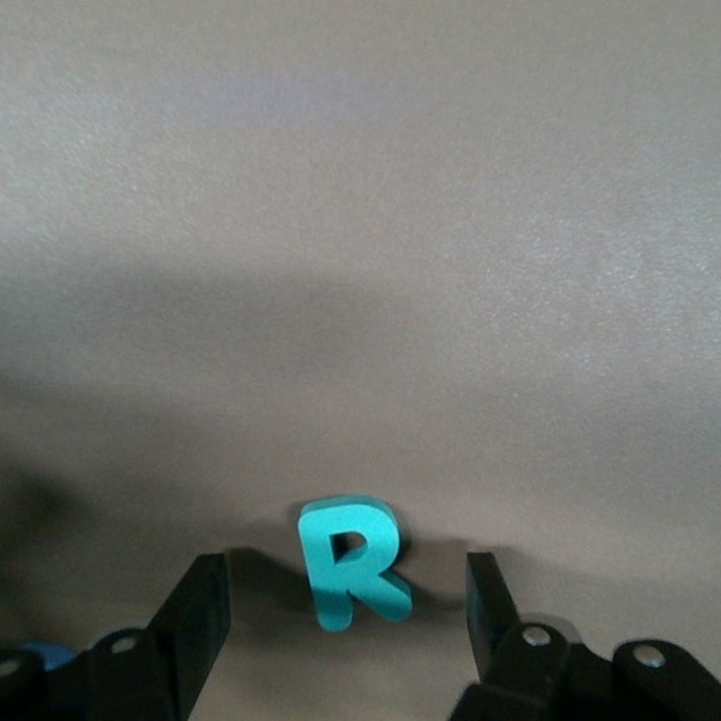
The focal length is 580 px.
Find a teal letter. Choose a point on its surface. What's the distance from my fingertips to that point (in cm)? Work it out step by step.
Where the fingertips would meet: at (346, 574), depth ~ 16.4 cm
Teal letter: at (359, 574), depth ~ 15.3 cm
Forward = object depth - fingertip depth = 15.3 - 16.4 = -1.1 cm
Right of the fingertips ~ 0.4 cm
Down from the fingertips ~ -0.4 cm
Distance = sqrt(forward**2 + right**2 + down**2) = sqrt((-1.1)**2 + 0.4**2 + (-0.4)**2) = 1.2 cm
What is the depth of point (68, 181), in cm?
14.9
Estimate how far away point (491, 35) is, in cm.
14.5
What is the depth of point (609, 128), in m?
0.147
